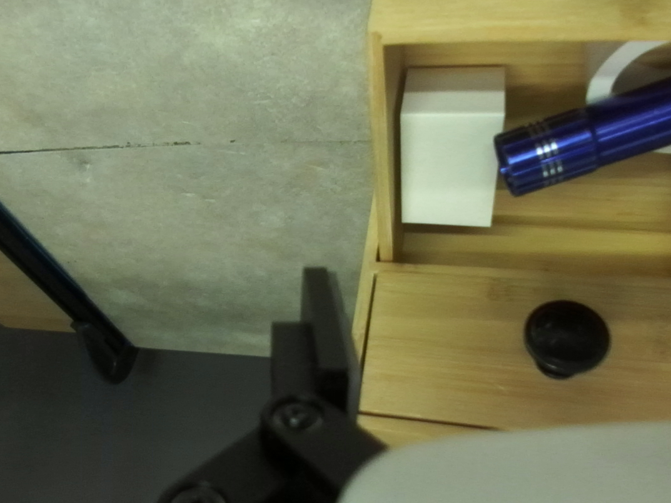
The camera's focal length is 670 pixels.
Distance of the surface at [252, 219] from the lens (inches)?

Approximately 17.9 in.

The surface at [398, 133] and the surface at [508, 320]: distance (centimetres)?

Roughly 9.4 cm.

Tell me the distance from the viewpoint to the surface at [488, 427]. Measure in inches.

Looks like 10.9 in.

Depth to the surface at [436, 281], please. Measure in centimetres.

About 31.5 cm.

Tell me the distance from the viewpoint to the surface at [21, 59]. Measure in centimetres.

Close to 35.6 cm.

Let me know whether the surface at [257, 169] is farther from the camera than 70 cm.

no

